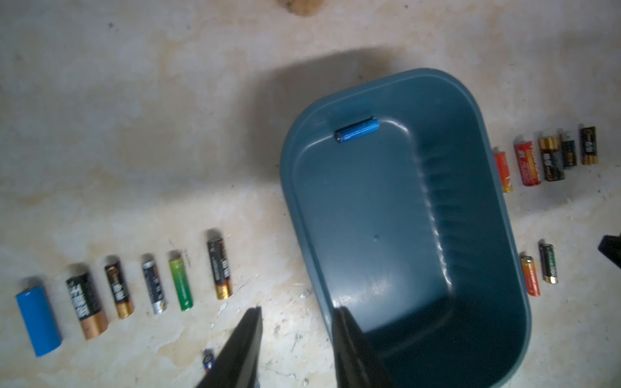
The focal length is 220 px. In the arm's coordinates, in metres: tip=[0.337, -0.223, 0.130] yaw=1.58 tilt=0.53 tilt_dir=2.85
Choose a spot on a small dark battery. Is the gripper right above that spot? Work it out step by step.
Small dark battery: at (546, 249)
Spot straight below the gripper: (282, 255)
Gap right in the picture ~ 0.313 m
Gap up in the picture ~ -0.006 m (measured in the arm's xy plane; from this camera angle, the point appears above the landing spot)
Picture right, in the arm's axes = (cos(yaw), sin(yaw)) = (cos(1.58), sin(1.58)) = (-0.009, 1.000)
Picture up, in the arm's axes = (-sin(yaw), cos(yaw)) = (-1.000, -0.009)
Move = gap right * picture right + gap up * picture up = 0.313 * (-0.009, 1.000) + (-0.006) * (-1.000, -0.009) = (0.003, 0.313) m
Goal = tip + move = (0.337, -0.223) + (0.003, 0.313) = (0.340, 0.090) m
Length of the move = sqrt(0.003**2 + 0.313**2) = 0.313 m
Lined up (within 0.02 m)? 0.313 >= 0.02, so no
